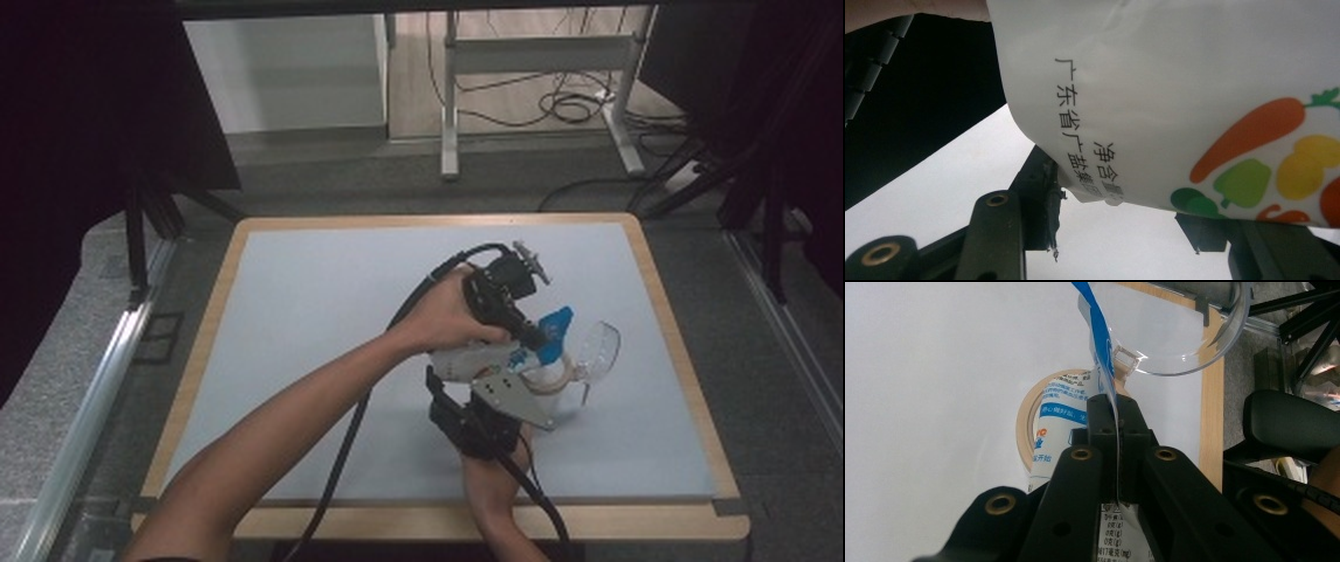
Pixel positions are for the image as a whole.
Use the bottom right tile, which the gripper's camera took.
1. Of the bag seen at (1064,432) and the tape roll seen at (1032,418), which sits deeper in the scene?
the tape roll
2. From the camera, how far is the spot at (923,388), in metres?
0.228 metres
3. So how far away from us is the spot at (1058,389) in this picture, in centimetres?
14.2 centimetres
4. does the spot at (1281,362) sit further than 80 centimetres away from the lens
yep
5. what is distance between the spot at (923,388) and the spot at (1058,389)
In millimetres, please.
160 millimetres
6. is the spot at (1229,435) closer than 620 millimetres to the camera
nope
